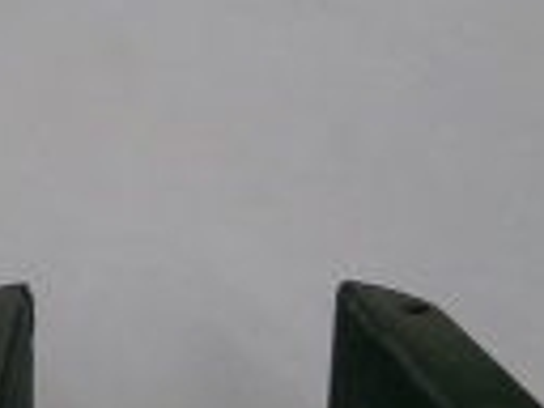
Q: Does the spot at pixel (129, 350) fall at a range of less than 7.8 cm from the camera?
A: No
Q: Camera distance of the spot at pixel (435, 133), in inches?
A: Around 8.3 in.
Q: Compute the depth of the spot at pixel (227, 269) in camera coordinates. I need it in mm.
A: 171 mm or so.
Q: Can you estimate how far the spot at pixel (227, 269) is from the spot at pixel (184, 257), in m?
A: 0.008 m
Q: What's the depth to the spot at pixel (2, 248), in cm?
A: It's roughly 15.9 cm from the lens.
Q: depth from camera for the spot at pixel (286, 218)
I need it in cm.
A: Roughly 18.3 cm.
